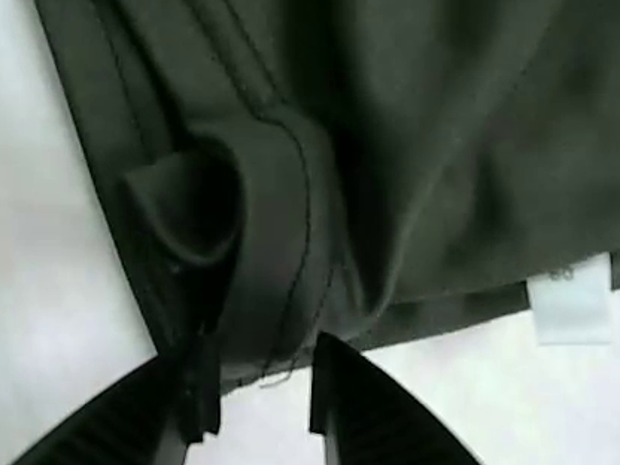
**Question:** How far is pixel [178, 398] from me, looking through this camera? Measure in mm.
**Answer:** About 110 millimetres from the camera.

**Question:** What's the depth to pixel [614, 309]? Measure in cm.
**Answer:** Pixel [614, 309] sits about 16.6 centimetres away.

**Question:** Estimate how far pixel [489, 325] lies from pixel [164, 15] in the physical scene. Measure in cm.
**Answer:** Roughly 10.3 centimetres.

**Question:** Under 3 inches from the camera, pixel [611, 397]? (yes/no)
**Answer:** no

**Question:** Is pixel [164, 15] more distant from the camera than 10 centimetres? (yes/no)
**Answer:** yes

